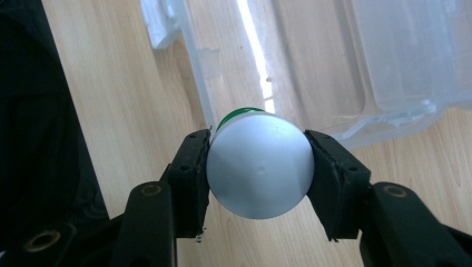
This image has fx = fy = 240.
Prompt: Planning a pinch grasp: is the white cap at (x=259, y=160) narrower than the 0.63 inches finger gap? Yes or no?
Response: no

